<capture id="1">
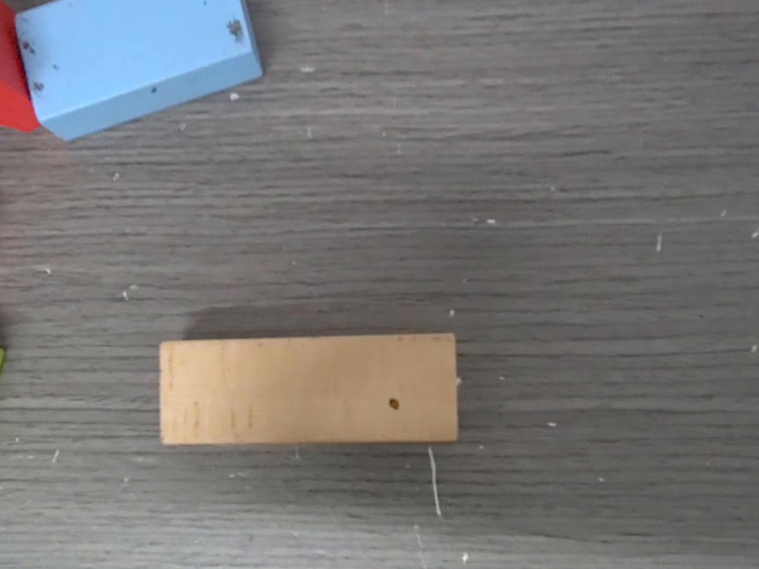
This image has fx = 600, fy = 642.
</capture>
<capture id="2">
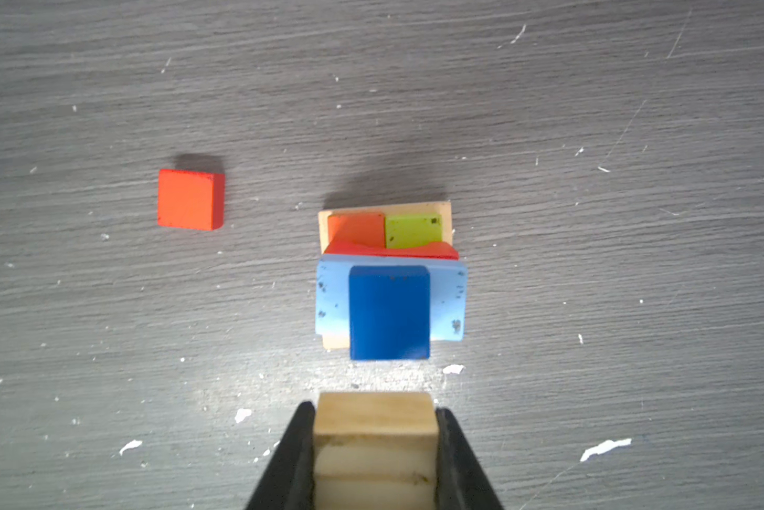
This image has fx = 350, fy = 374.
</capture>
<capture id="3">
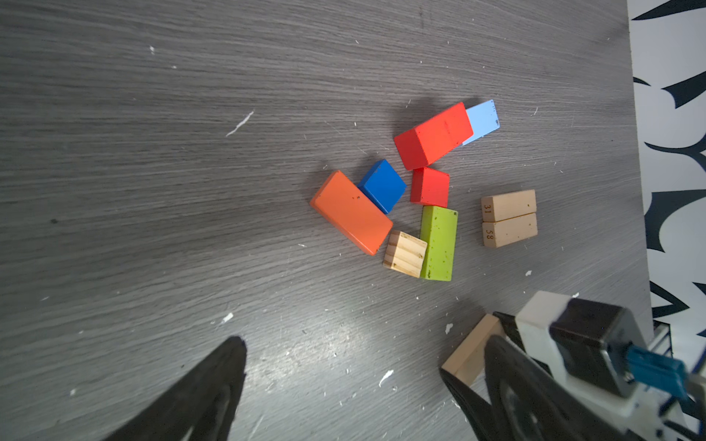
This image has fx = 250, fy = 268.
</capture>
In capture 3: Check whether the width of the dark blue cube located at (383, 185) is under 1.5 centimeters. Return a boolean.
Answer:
False
